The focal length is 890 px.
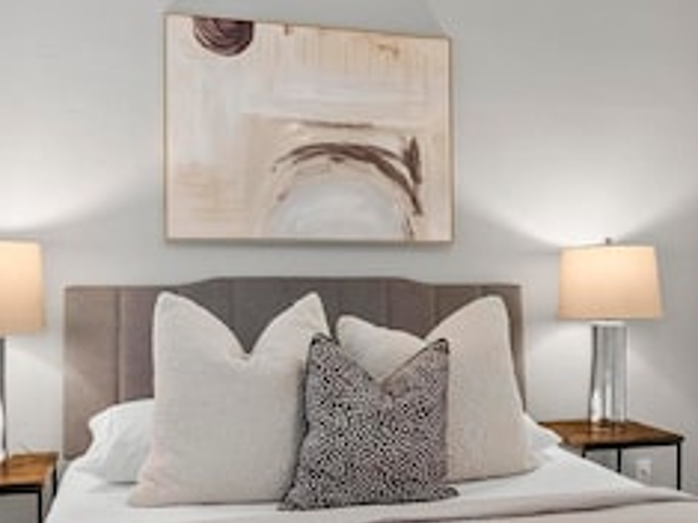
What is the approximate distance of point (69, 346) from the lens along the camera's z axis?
3.02 metres

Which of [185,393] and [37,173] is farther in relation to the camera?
[37,173]

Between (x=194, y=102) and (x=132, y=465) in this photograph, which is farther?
(x=194, y=102)

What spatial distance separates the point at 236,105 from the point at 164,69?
0.26 metres

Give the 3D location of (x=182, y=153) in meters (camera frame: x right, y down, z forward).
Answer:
(-0.56, -0.37, 3.16)

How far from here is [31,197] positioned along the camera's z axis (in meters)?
3.07

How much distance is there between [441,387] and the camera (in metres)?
2.38

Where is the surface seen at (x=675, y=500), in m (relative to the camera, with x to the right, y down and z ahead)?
(0.81, 0.59, 2.13)

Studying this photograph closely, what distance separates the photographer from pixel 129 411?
2.61 meters

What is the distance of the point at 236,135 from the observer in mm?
3206

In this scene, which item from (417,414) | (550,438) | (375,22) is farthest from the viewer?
(375,22)

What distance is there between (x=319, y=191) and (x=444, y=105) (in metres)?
0.60

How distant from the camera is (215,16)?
3223 millimetres

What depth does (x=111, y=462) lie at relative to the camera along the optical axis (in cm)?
250

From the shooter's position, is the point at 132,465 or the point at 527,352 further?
the point at 527,352

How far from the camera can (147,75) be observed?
3.16 meters

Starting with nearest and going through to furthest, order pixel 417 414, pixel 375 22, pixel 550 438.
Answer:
pixel 417 414 < pixel 550 438 < pixel 375 22

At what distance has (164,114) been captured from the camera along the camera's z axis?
10.4 ft

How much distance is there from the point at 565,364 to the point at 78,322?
1844mm

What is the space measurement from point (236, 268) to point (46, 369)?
2.34 feet

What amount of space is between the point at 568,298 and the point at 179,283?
1.42 m

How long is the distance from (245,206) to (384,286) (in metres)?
0.57

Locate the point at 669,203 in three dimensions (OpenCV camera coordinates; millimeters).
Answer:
(1374, -246, 3731)
